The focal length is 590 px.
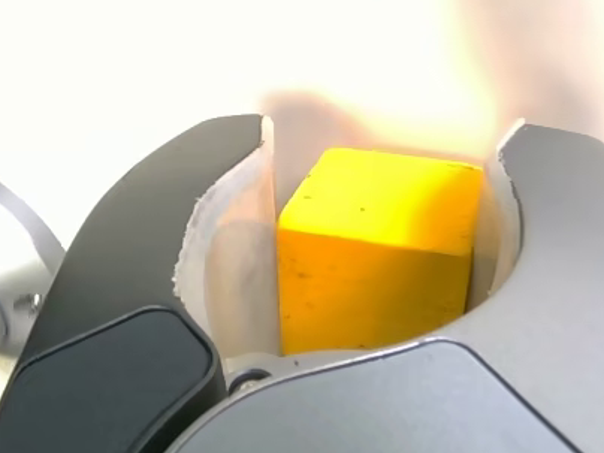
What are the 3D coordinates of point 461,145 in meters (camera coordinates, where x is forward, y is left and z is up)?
(0.154, -0.042, 0.021)

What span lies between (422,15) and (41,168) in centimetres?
15.2

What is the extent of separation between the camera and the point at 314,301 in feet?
0.41

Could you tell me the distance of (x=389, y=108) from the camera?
0.15m

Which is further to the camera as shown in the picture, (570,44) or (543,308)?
(570,44)

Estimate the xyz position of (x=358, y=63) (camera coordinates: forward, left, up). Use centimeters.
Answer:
(15.0, -1.5, 4.3)

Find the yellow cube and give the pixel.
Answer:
(374,250)

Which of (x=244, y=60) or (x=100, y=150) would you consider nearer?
(x=244, y=60)

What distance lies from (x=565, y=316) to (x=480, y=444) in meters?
0.02

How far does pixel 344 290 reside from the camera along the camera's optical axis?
0.12 meters

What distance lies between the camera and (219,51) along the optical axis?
6.38 inches

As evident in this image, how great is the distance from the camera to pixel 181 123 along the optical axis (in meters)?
0.18

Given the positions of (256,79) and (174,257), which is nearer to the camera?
(174,257)

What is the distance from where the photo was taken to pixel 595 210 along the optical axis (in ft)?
0.26

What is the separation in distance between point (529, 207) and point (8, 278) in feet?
0.69

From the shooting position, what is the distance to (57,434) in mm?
63

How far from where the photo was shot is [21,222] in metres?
0.23
